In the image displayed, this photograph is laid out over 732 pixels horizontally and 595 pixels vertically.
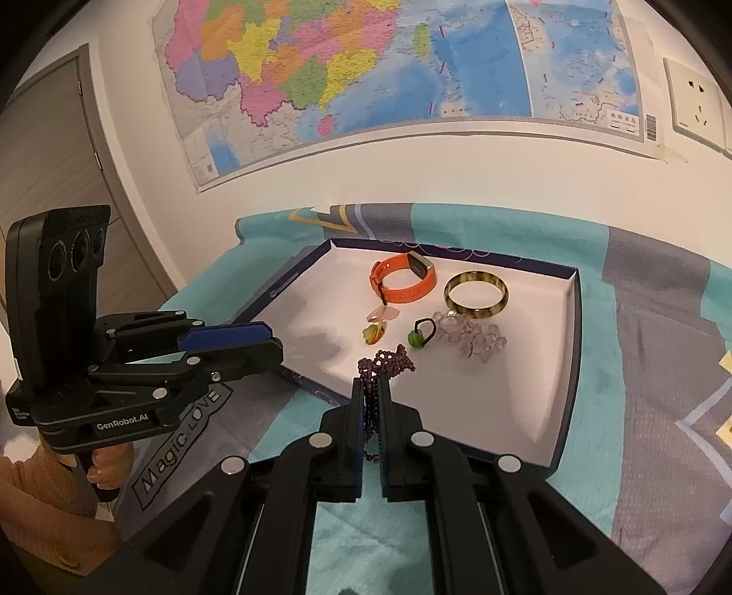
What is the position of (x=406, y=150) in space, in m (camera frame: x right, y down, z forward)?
(0.050, -0.213, 0.313)

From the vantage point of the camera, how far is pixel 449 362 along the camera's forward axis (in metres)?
0.207

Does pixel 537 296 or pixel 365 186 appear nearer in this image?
pixel 537 296

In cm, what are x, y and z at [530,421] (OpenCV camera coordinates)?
(10.7, 6.9, 15.3)

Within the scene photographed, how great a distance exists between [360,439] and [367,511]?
0.099m

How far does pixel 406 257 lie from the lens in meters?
0.302

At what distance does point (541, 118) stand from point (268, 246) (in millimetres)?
492

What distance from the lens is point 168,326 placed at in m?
0.145

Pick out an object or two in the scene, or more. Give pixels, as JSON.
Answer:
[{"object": "dark purple beaded bracelet", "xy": [387, 359]}, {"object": "big colourful map", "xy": [366, 69]}]

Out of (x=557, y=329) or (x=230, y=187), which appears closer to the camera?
(x=557, y=329)

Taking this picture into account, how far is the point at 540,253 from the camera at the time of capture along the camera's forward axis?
0.280 meters

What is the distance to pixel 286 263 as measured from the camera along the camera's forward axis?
1.344 feet

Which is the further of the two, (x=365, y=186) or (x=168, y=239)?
(x=168, y=239)

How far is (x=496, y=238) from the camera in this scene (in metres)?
0.304

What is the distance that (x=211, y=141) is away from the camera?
0.473 meters

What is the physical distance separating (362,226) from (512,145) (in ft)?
0.808

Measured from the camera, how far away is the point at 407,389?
0.200 metres
